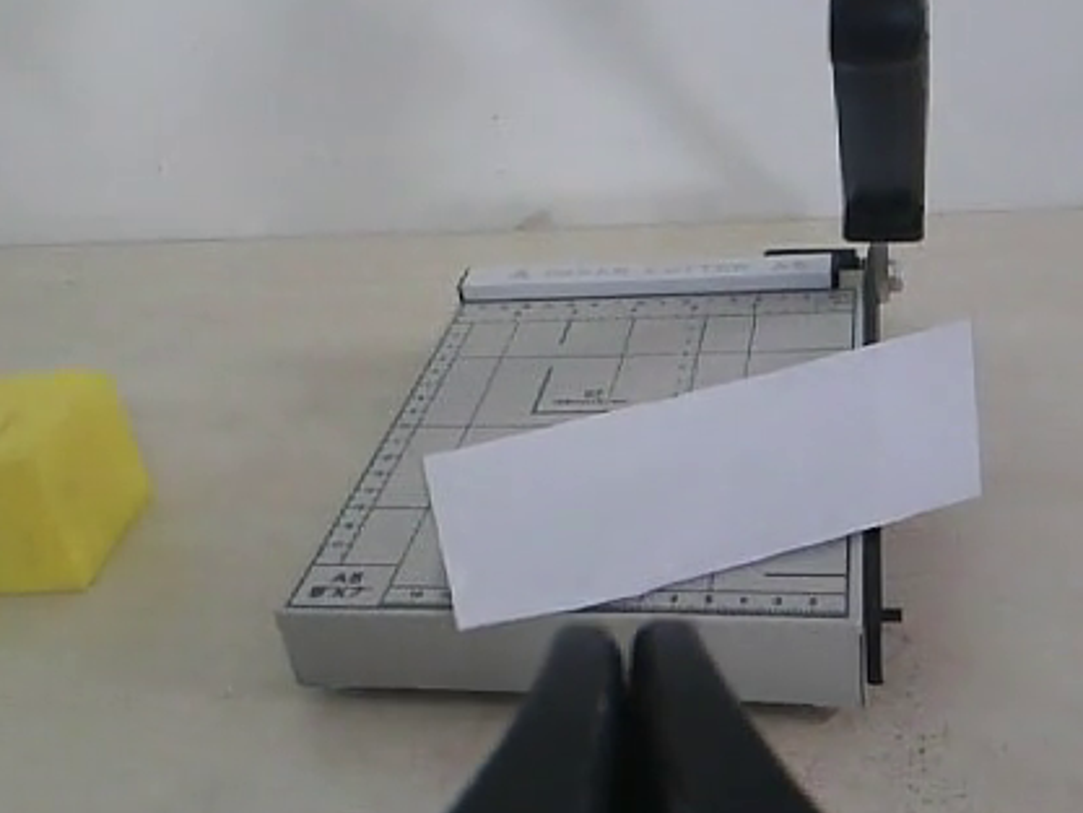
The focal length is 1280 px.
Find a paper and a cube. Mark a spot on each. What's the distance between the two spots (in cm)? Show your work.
Paper: at (632, 502), depth ≈ 41.6 cm
Cube: at (16, 489), depth ≈ 45.6 cm
Gap across the image ≈ 21.7 cm
Depth gap = 45.6 - 41.6 = 4.0 cm
Total distance = √(gap across the image² + depth gap²) = √(21.7² + 4.0²) = 22.1 cm
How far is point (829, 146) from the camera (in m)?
0.663
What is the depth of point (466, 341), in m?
0.533
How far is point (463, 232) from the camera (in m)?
0.731
